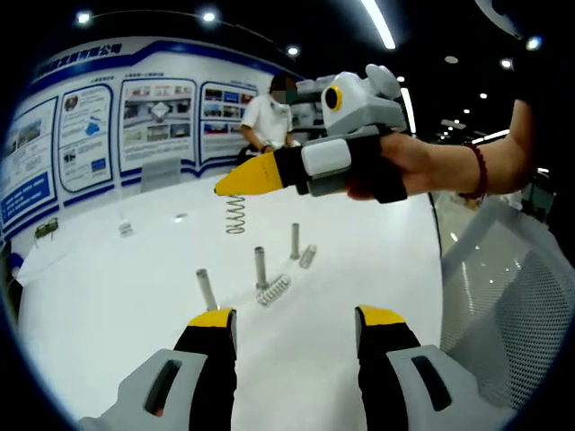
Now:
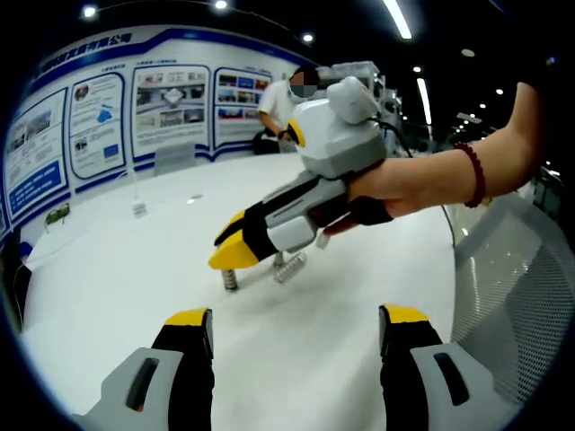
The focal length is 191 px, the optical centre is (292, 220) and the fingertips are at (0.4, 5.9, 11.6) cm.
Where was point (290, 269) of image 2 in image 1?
[273, 292]
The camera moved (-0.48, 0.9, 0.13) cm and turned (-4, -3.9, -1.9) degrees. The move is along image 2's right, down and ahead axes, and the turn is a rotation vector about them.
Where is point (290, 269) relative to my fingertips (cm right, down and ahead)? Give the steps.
Match in image 1: (273, 292)
Lens distortion: small
Corrected for the turn = (273, 292) rotated by (4, 3.9, 1.9) degrees = (284, 276)
Disparity in y = 276 − 269 = 7 px, too small to triangulate
Depth ≈ 22.9 cm
Right of the camera ≈ -0.3 cm
Down from the camera ≈ 6.1 cm
Offset = (right, down, depth) − fingertips = (-0.3, 6.1, 22.9) − (0.4, 5.9, 11.6) = (-0.7, 0.2, 11.3) cm
Between the fingers? no
